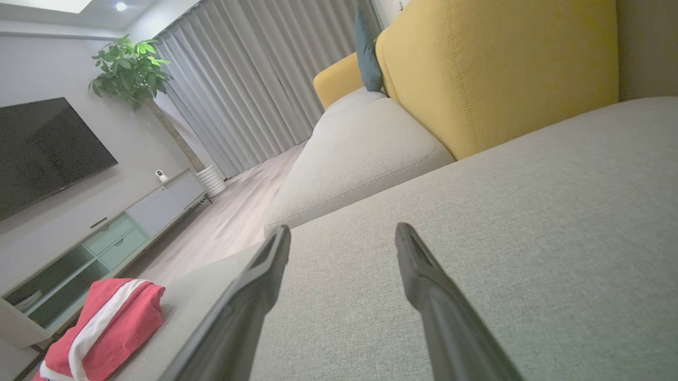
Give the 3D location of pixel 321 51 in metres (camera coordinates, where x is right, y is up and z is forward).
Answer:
(-0.234, 2.088, 3.357)

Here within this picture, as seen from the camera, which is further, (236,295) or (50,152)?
(50,152)

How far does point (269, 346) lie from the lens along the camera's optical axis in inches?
11.07

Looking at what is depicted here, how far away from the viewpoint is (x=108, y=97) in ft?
9.09

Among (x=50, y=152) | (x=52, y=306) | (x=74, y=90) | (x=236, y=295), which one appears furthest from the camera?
(x=74, y=90)

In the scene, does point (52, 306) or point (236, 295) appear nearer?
point (236, 295)

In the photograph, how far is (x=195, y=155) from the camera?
3.41 meters

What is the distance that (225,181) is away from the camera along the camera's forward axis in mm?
4201

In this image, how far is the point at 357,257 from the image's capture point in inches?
13.05

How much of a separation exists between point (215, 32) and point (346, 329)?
4.22 m

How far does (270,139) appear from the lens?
3920mm

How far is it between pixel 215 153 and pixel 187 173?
1170mm

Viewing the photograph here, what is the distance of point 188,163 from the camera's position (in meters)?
3.52

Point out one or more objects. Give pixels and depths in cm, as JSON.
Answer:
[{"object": "garment", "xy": [106, 322], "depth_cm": 40.8}, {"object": "plant", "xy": [132, 69], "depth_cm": 278.1}, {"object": "TV console", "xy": [106, 237], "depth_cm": 197.2}]

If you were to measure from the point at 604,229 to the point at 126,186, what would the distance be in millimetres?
3430

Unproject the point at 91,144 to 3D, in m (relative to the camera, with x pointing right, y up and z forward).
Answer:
(-2.338, 0.638, 2.373)

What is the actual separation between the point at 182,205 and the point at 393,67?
2565 mm

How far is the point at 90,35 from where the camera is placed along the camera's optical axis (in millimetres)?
2795
